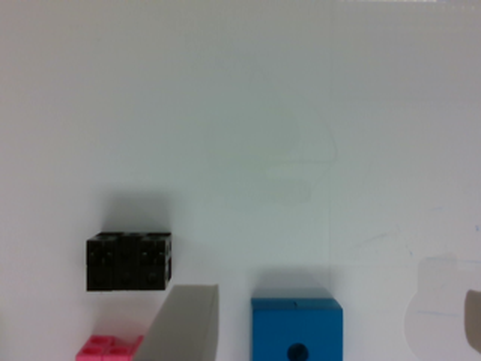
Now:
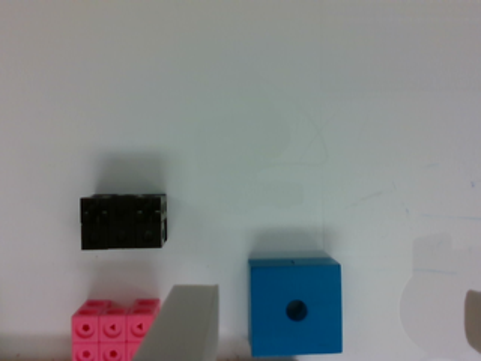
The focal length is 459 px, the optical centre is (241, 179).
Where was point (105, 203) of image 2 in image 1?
[111, 245]
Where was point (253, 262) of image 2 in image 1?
[255, 303]
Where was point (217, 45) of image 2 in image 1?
[224, 87]
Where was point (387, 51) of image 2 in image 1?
[393, 95]
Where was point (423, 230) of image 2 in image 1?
[426, 273]
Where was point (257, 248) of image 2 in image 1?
[260, 288]
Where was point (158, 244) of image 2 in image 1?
[162, 286]
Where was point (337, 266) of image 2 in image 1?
[339, 310]
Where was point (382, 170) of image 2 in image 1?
[386, 212]
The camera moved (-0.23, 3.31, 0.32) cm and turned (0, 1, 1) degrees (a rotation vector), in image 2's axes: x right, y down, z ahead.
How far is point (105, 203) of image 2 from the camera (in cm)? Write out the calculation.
Same point in image 1: (111, 245)
Lens distortion: small
Without the rotation = (111, 245) rotated by (0, -1, -1) degrees = (103, 248)
Shift in y = 248 - 203 = 45 px
Pixels from centre = 248 - 179 = 69 px
Depth = (focal length * move down - pixels from centre * move ahead) / shift = (459 * 3.31 - 69 * 0.32) / 45 = (1519.29 - 22.08) / 45 = 1497.21 / 45 = 33.3 cm
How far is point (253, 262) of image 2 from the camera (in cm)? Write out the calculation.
Same point in image 1: (255, 303)
Lens distortion: small
Without the rotation = (255, 303) rotated by (0, -1, -1) degrees = (249, 303)
Shift in y = 303 - 262 = 41 px
Pixels from centre = 303 - 179 = 124 px
Depth = (focal length * move down - pixels from centre * move ahead) / shift = (459 * 3.31 - 124 * 0.32) / 41 = (1519.29 - 39.68) / 41 = 1479.61 / 41 = 36.1 cm
